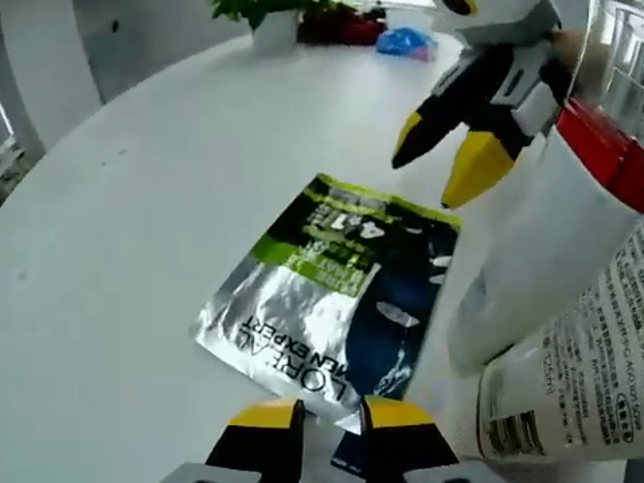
The depth of the round white table at x=106, y=283 is 17.7cm.
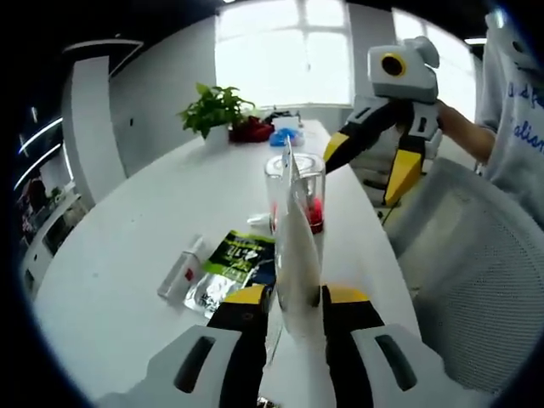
The depth of point x=172, y=224 is 33.9cm.
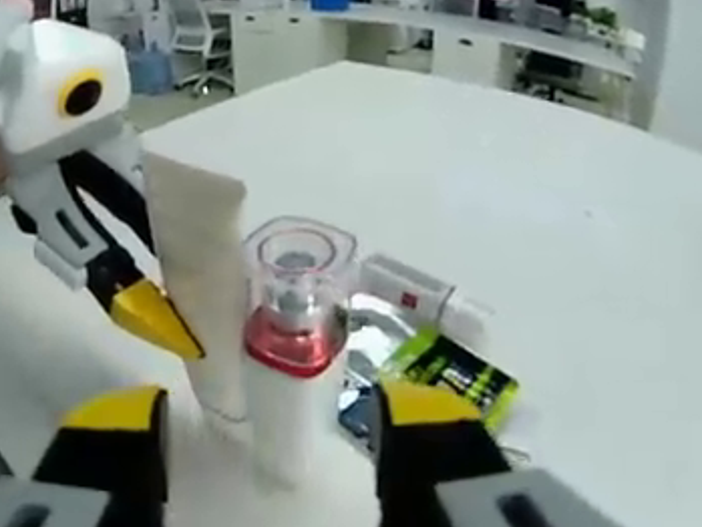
The depth of point x=316, y=497 is 22.7cm.
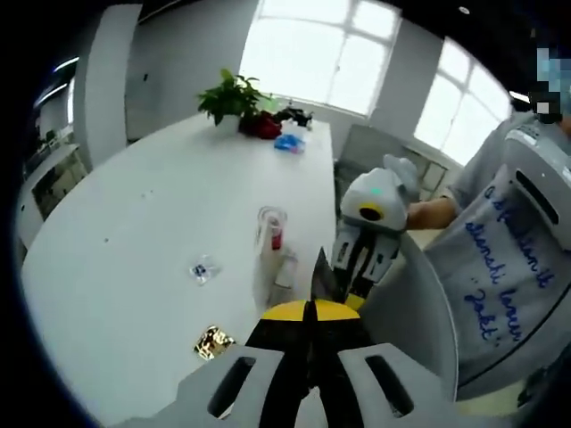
The depth of point x=288, y=332 is 7.3cm.
